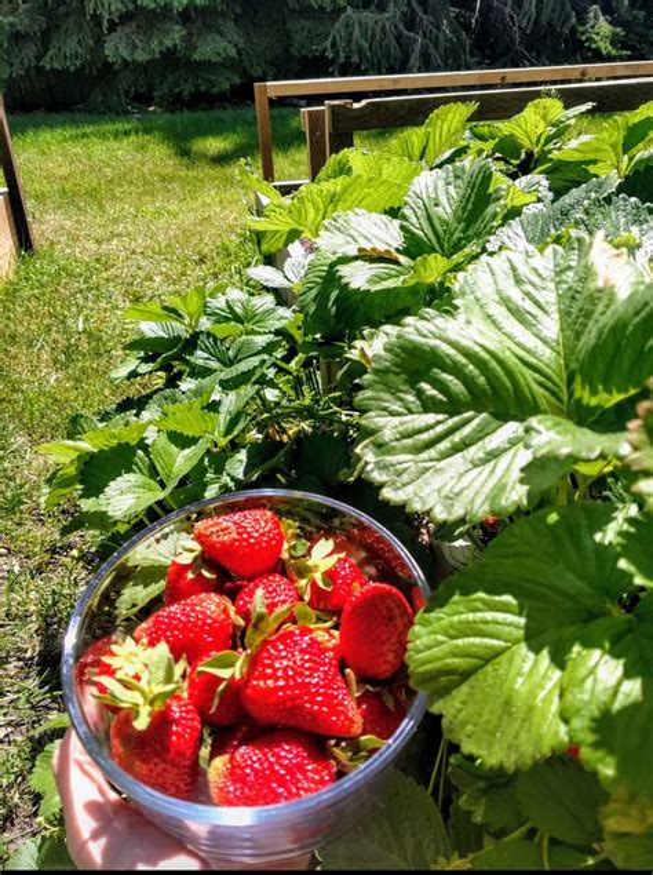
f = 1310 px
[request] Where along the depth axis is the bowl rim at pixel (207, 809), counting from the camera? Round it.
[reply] The depth is 0.38 meters.
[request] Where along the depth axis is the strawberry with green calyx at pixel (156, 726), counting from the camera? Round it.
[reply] The depth is 0.40 meters.
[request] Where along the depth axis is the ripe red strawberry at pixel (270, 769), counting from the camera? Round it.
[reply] The depth is 0.40 meters.
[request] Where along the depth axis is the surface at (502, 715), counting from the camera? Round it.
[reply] The depth is 0.37 meters.
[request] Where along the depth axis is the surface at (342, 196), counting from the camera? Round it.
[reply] The depth is 0.58 meters.
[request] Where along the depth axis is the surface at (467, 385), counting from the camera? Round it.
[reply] The depth is 0.39 meters.
